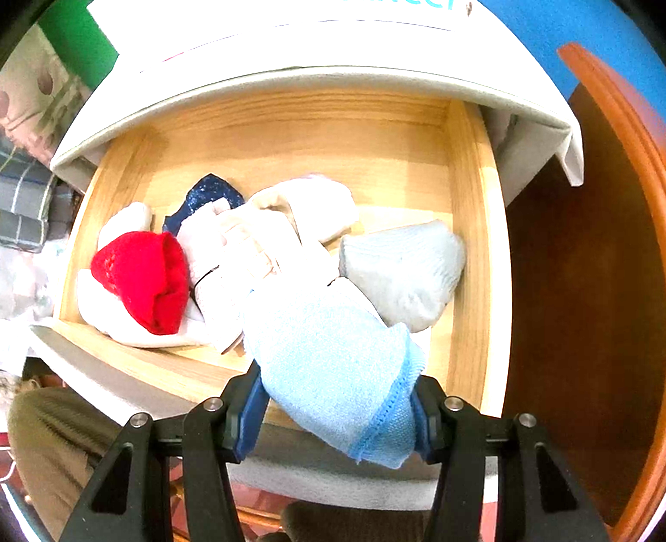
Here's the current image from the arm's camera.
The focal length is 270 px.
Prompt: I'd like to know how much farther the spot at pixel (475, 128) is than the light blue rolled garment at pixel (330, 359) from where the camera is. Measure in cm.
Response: 7.3 cm

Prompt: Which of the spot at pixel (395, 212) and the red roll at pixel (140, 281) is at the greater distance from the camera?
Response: the spot at pixel (395, 212)

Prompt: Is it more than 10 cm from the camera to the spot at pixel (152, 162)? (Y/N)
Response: Y

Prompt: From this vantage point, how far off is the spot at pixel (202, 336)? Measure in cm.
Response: 21.0 cm

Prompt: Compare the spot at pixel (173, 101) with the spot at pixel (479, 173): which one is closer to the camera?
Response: the spot at pixel (173, 101)

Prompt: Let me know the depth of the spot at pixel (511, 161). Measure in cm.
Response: 15.6 cm

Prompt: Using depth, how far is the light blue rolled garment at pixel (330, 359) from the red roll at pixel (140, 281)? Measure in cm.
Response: 14.6 cm

